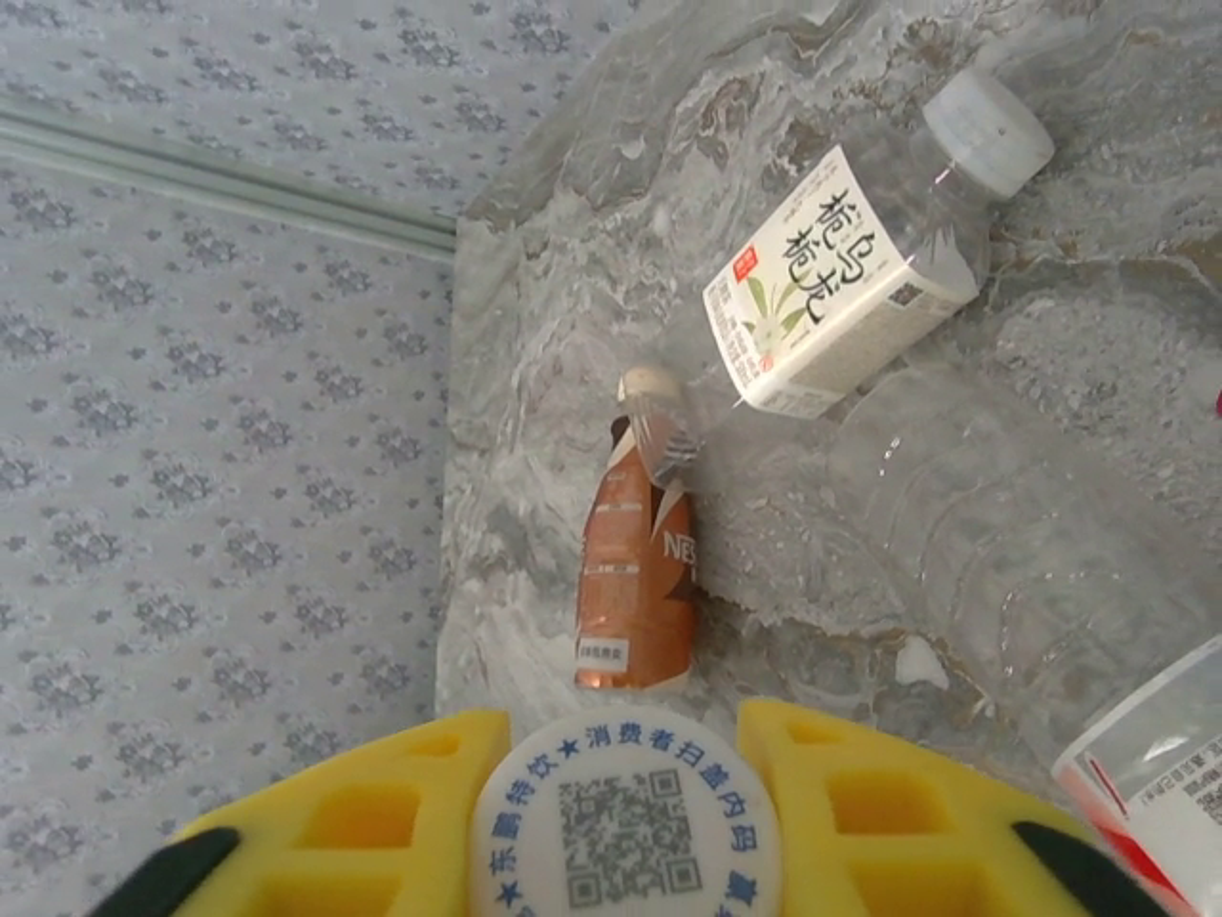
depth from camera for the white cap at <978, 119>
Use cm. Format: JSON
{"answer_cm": 22.1}
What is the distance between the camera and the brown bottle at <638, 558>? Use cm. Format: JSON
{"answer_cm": 34.5}
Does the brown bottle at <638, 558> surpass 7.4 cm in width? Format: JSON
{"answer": false}
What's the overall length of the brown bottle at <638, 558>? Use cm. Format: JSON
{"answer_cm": 10.6}
